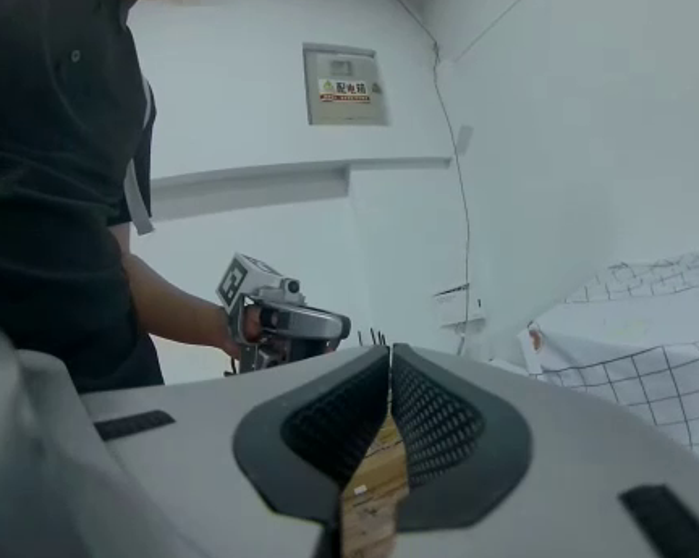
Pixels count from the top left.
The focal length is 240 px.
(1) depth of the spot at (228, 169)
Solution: About 1.015m
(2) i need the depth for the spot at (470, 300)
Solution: About 1.360m
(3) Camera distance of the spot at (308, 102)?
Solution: About 1.099m
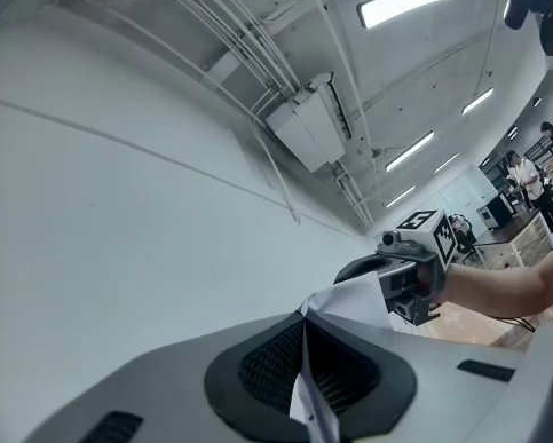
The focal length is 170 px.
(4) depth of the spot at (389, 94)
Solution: About 2.017m
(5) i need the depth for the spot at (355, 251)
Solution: About 2.211m
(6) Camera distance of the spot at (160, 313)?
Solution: About 0.284m
